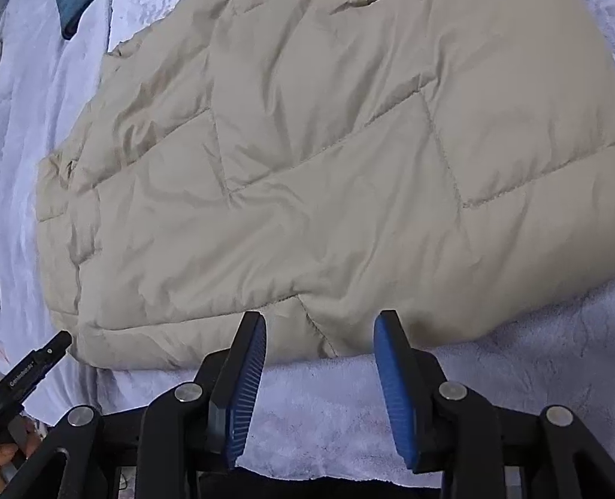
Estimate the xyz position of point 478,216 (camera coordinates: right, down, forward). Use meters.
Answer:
(0.061, -0.011, 0.122)

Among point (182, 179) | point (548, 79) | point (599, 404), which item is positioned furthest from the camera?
point (182, 179)

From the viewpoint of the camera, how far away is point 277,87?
170mm

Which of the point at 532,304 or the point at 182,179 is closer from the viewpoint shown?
the point at 532,304

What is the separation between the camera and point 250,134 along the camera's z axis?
0.181 m

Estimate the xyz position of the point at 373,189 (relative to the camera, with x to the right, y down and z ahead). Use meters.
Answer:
(0.027, -0.024, 0.148)

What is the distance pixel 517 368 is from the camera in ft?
0.531

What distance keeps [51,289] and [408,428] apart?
44.0 cm

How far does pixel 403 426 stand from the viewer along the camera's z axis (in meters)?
0.075

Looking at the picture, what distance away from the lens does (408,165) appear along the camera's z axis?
0.139m

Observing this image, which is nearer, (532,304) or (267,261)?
(532,304)

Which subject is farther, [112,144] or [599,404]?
[112,144]

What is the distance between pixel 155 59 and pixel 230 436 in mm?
262

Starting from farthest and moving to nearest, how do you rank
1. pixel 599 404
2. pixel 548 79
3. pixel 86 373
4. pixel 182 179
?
pixel 86 373
pixel 182 179
pixel 599 404
pixel 548 79

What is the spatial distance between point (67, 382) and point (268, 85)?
1.693ft

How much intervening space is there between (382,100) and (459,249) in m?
0.070

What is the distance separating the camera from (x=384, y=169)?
14.5cm

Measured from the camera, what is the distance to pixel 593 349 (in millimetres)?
136

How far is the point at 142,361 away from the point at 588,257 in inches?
11.24

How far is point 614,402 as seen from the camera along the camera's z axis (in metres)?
0.127

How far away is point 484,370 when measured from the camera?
173mm

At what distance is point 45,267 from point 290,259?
14.65 inches

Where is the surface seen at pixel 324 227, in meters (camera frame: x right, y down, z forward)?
(0.008, -0.010, 0.162)
